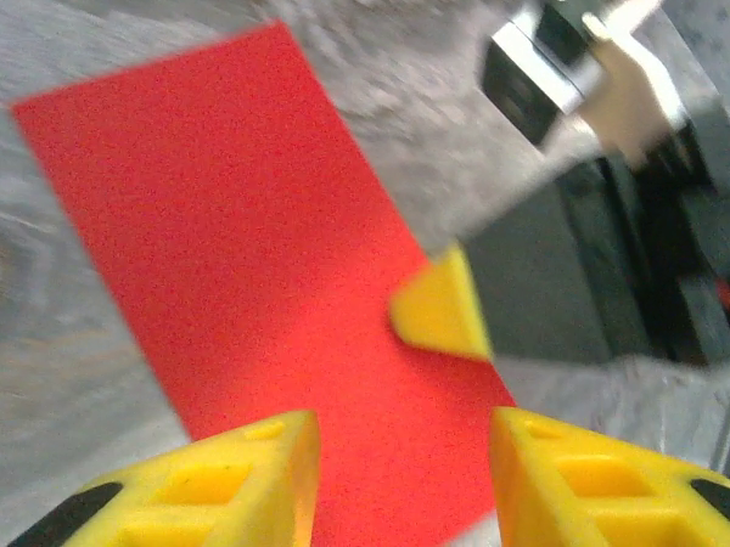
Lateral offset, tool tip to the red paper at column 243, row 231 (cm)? 5.9 cm left
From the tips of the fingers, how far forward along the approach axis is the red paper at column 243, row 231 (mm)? ~95 mm
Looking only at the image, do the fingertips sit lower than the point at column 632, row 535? no
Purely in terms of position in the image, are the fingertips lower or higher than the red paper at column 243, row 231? lower
